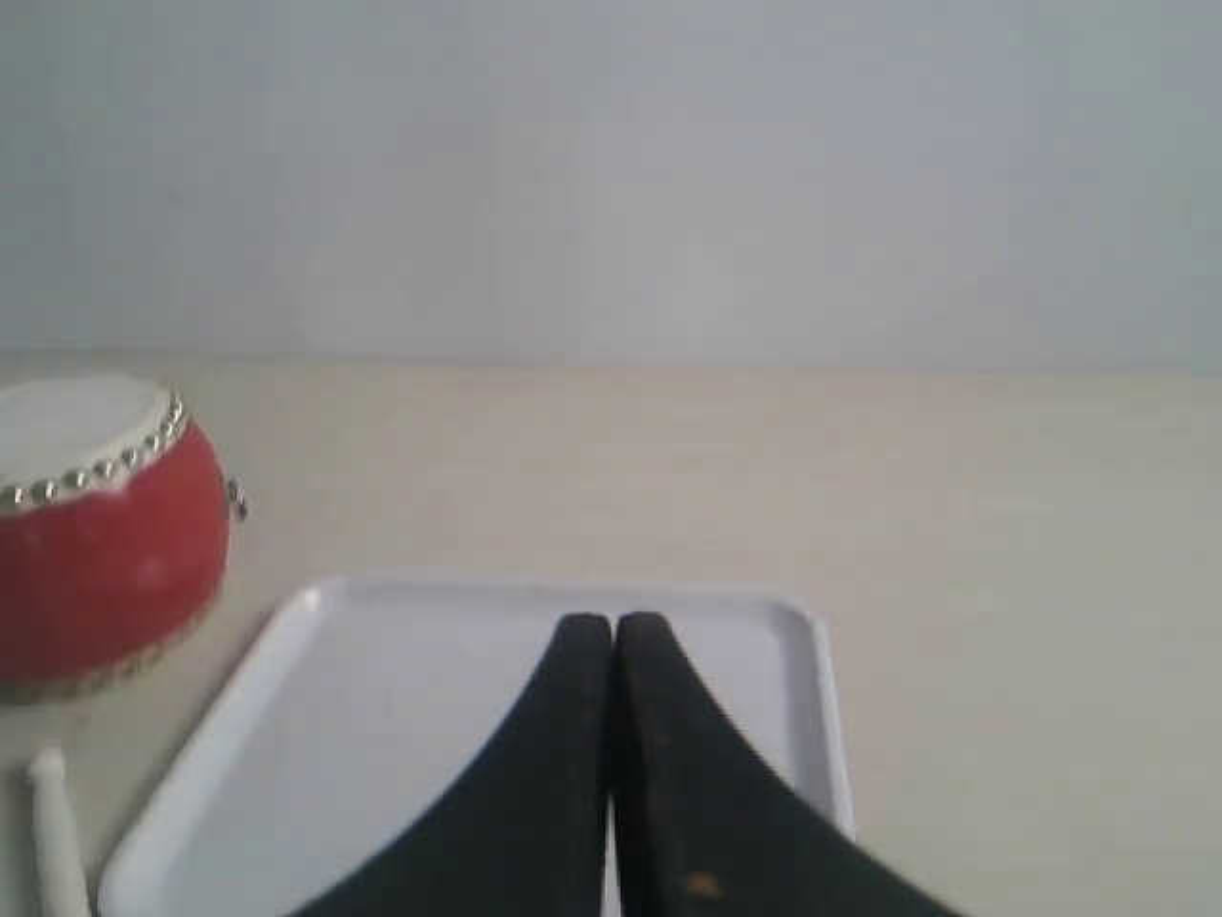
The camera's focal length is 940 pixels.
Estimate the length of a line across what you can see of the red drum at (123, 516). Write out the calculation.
True size: about 14.5 cm
Edges: (123, 373), (123, 673)
Size in the image = 673 - 373 = 300 px
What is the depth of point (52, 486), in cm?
39.0
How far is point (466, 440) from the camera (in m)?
0.634
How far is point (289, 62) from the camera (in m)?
0.618
